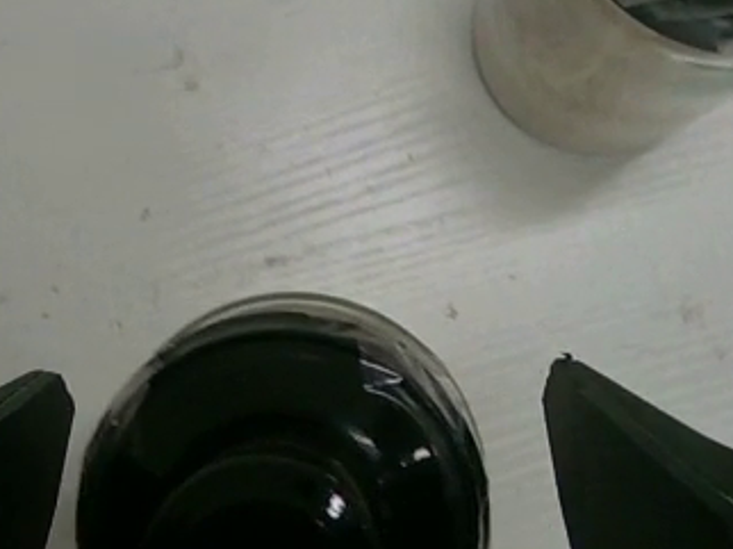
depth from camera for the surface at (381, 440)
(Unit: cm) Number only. 11.5
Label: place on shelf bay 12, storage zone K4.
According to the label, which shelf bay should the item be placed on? The item should be placed on shelf bay 12.
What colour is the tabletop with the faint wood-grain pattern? White or pale grey
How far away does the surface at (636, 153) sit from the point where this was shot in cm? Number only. 23.5
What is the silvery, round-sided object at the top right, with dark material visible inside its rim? It looks like a silvery cup or similar open cylindrical container.
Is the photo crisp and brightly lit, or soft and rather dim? The photo is rather soft and dim, with muted colours.
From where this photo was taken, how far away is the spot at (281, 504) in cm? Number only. 8.8
